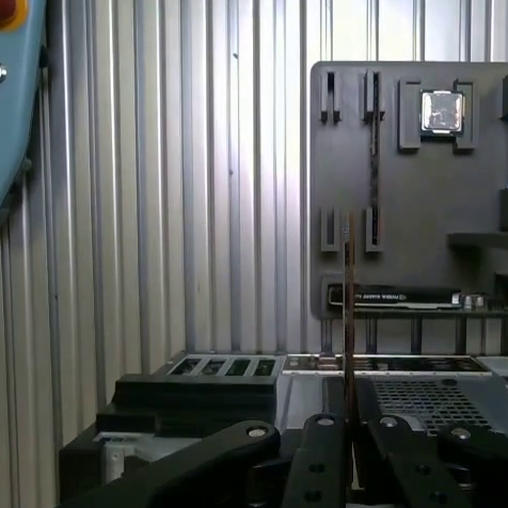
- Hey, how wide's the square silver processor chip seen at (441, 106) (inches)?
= 1.3
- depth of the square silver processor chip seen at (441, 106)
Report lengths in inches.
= 13.3
